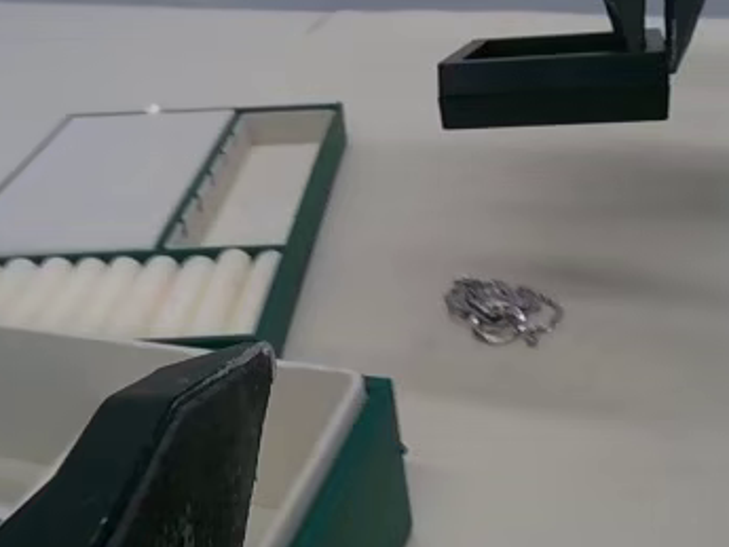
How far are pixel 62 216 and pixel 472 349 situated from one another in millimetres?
203

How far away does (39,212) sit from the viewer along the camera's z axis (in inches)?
15.88

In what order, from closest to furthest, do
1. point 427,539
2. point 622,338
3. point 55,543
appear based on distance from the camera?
point 55,543 → point 427,539 → point 622,338

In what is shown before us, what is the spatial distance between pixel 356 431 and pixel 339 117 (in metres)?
0.284

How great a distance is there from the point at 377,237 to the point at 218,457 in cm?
29.8

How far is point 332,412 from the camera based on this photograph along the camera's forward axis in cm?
21.3

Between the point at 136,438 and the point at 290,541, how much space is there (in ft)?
0.357

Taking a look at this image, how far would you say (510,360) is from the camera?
0.965 ft

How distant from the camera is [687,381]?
271 mm

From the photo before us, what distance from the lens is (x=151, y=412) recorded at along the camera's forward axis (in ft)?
0.246

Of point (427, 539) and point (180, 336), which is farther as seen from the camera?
point (180, 336)

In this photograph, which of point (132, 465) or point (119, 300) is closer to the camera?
point (132, 465)

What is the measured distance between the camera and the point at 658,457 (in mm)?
245

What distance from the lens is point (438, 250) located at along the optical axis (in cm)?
36.2

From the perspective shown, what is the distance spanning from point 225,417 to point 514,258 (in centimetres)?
27.4

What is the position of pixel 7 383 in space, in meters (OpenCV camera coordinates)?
(-0.104, 0.032, 0.261)

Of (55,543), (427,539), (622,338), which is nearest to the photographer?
(55,543)

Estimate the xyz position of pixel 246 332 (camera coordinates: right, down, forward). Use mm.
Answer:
(-41, 21, 304)

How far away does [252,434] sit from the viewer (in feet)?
0.313

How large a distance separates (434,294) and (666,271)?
94mm

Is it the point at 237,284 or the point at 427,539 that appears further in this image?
the point at 237,284

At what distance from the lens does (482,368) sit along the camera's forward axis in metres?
0.293

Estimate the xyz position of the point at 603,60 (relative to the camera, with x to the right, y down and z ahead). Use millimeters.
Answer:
(79, -71, 270)
